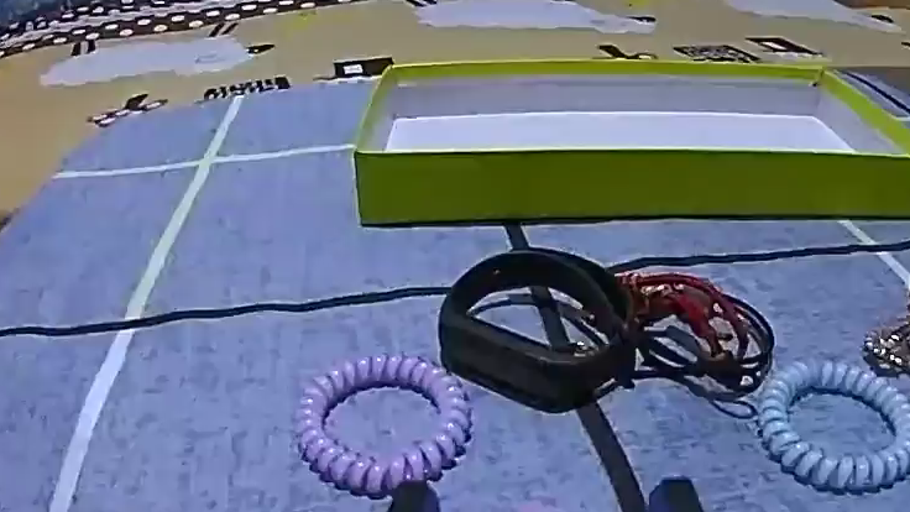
<question>Turning the photo upside down by flipping it top to bottom, on which side would the lime-green box at (684, 128) appear, right or left?</question>
<answer>Right</answer>
<question>If something were placed exactly halfway between the black wristband and the purple coil, would it appear to the left of the black wristband?</question>
<answer>Yes</answer>
<question>To separate the purple coil from the black wristband by inserting the gripper between them, on which side of the black wristband does it enter in the image, right or left?</question>
<answer>Left</answer>
